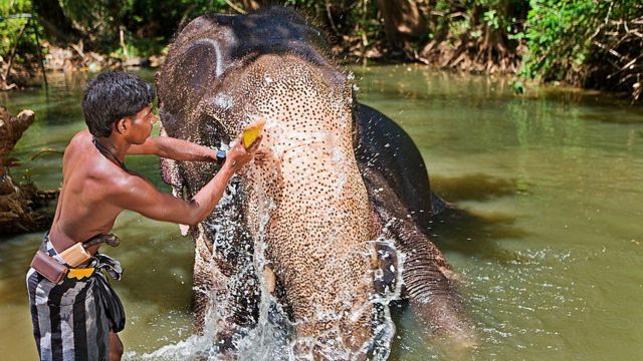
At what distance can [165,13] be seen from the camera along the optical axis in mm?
23359

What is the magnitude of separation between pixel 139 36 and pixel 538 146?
17.8m

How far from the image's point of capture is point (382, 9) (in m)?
18.1

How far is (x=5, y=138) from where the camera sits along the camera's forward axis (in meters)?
5.20

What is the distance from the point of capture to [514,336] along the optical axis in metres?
3.55

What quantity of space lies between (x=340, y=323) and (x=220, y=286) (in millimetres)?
1378

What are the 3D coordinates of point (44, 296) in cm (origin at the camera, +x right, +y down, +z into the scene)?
(-92, 39, 250)

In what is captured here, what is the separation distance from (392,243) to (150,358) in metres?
1.22

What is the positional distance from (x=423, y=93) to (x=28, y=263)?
8815 mm

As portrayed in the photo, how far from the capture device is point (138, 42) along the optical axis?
20.2 m

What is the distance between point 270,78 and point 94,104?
2.24 ft

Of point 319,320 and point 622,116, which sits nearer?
point 319,320

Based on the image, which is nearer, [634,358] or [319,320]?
[319,320]

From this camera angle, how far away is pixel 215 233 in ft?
11.1

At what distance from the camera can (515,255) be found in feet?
15.6

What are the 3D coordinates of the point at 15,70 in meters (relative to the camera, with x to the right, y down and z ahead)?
(-6.45, -2.32, 15.86)

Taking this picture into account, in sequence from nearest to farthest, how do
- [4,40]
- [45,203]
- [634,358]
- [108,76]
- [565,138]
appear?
[108,76] → [634,358] → [45,203] → [565,138] → [4,40]

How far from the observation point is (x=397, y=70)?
16500 millimetres

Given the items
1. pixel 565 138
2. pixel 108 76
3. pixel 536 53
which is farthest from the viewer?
pixel 536 53

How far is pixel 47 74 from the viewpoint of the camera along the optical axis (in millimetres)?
17266

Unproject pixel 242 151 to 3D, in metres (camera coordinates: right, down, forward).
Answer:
(-0.26, -0.09, 2.45)

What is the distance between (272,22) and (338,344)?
1.54 metres

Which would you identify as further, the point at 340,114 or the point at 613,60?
the point at 613,60
